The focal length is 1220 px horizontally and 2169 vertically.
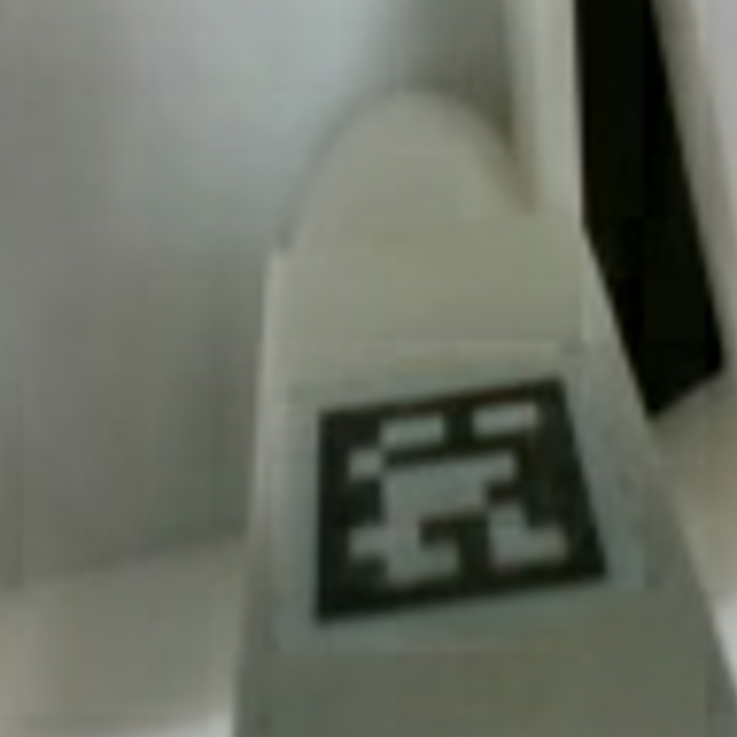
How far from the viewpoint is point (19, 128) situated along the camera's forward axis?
0.484 ft

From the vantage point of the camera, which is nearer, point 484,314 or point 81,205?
point 484,314

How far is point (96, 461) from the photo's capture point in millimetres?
156

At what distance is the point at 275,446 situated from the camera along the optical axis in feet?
0.306

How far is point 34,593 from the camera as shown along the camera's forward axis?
0.158 m

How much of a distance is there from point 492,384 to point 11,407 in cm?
8.0

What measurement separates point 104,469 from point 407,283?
0.063 meters

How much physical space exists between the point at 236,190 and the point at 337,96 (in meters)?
0.014

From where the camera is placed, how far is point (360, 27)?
14.5 cm

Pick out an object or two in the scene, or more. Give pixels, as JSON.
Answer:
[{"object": "tagged post", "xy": [477, 640]}]

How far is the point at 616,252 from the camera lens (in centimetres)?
15.1

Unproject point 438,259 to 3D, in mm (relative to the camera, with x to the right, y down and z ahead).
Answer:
(6, -5, 109)

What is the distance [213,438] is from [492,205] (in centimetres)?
4.8

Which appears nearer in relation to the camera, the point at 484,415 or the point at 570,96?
the point at 484,415

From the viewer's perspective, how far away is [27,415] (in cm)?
15.5

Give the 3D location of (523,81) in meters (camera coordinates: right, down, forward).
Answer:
(0.018, -0.019, 0.141)

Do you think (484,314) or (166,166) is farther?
(166,166)

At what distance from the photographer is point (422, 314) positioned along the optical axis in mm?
103
